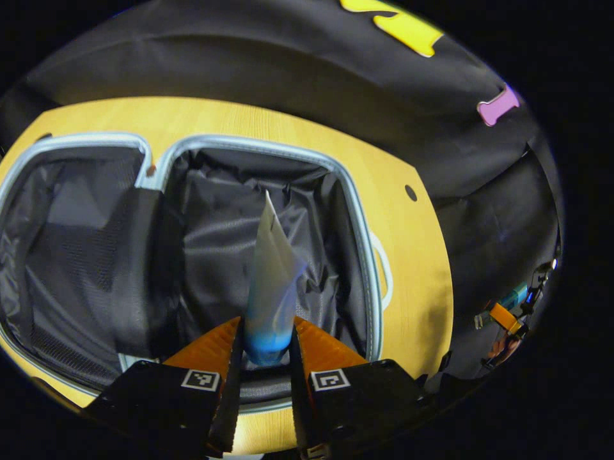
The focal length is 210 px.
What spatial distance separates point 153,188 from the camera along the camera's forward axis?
129mm

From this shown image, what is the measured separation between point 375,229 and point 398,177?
241mm

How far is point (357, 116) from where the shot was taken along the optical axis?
0.385 meters

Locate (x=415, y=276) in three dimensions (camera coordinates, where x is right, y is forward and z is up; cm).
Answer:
(23.3, 37.6, -10.7)

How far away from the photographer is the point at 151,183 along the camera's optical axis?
0.426ft

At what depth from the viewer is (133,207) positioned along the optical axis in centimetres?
11.7

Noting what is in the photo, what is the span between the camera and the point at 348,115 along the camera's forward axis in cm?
38.0

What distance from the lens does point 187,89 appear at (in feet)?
0.772

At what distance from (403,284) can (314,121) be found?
0.425 metres

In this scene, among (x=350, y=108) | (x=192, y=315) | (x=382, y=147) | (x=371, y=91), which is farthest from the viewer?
(x=382, y=147)

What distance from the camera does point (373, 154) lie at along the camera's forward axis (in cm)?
47.4

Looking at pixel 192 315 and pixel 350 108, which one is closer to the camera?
pixel 192 315

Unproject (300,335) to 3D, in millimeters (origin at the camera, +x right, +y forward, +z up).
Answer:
(-1, 110, -73)

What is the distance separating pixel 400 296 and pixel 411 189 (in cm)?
33.9

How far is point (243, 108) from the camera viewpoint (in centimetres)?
31.9

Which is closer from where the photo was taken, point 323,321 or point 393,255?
point 323,321

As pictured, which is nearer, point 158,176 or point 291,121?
point 158,176

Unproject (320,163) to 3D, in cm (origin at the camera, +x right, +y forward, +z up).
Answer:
(2.0, 25.2, 9.7)

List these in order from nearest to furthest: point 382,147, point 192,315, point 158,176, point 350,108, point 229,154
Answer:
point 158,176, point 192,315, point 229,154, point 350,108, point 382,147

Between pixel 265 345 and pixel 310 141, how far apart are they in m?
0.387

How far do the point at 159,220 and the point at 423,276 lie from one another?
0.480 metres

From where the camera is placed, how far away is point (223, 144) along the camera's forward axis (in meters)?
0.190

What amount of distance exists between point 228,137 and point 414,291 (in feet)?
1.422
